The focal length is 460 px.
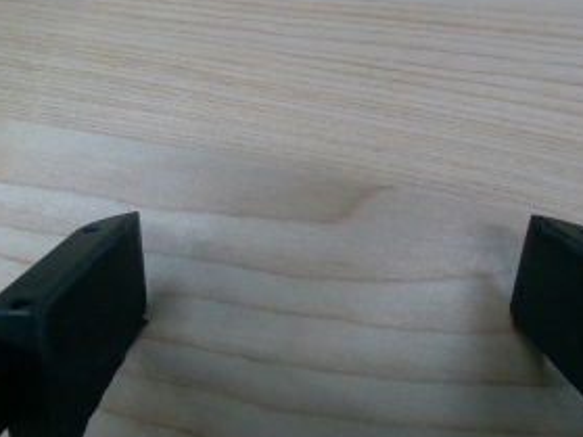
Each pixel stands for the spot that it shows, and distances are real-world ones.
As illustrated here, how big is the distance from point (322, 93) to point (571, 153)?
0.068 m

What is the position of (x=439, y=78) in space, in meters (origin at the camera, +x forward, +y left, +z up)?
(0.133, -0.043, 0.041)

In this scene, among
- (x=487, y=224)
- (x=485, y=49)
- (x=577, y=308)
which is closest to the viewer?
(x=577, y=308)

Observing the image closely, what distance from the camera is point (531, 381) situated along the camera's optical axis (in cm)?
9.4

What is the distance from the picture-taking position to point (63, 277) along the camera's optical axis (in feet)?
0.210

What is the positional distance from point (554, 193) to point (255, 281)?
78 mm

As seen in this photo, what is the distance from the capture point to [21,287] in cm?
6.2

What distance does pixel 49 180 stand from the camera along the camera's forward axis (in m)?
0.116

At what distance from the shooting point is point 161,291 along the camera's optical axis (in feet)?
0.335

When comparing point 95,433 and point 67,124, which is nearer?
point 95,433

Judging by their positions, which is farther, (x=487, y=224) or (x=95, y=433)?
(x=487, y=224)

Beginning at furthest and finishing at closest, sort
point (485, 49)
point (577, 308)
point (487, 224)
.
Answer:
point (485, 49), point (487, 224), point (577, 308)

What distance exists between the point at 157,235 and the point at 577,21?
5.66 inches

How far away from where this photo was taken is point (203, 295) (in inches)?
4.00

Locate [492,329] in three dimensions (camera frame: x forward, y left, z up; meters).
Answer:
(0.099, -0.043, -0.024)

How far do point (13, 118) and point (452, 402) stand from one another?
5.22 inches

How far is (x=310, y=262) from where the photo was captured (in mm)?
106

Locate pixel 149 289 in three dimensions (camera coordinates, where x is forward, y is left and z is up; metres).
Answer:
(0.103, 0.032, -0.016)

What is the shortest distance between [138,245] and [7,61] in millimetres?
92

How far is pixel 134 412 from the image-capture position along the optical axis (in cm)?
9.0

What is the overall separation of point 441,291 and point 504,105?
0.060 m

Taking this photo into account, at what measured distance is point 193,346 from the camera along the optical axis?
97 millimetres
